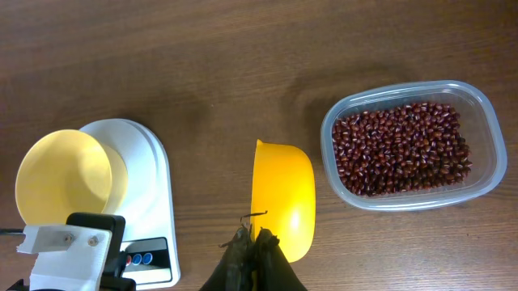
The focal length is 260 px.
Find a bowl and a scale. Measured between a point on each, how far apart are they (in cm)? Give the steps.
Bowl: pixel (454, 92), depth ≈ 25.8 cm
Scale: pixel (148, 245), depth ≈ 32.5 cm
Offset across the image ≈ 37.5 cm
Depth offset = 32.5 - 25.8 = 6.7 cm
Total distance = √(offset across the image² + depth offset²) = √(37.5² + 6.7²) = 38.1 cm
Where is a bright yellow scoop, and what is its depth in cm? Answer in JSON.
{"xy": [283, 184], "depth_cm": 11.8}
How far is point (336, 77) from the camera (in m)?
0.349
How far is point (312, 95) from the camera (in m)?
0.350
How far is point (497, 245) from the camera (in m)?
0.293
